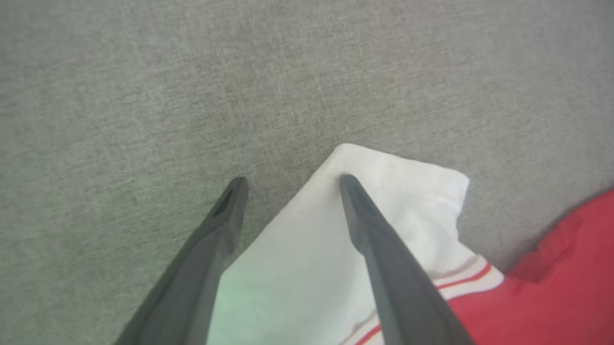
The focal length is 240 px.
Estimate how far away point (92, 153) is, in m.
0.106
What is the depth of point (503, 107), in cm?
14.1
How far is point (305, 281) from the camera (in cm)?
12.0
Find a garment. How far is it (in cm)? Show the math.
Pixel: (295, 297)
Edge pixels: (299, 191), (371, 320)
Apparent size = sqrt((371 - 299)**2 + (320 - 191)**2) = 148 px
Real size ~ 7.9 cm
Distance from the camera = focal length * real size / apparent size = 240 * 7.9 / 148 = 12.8 cm
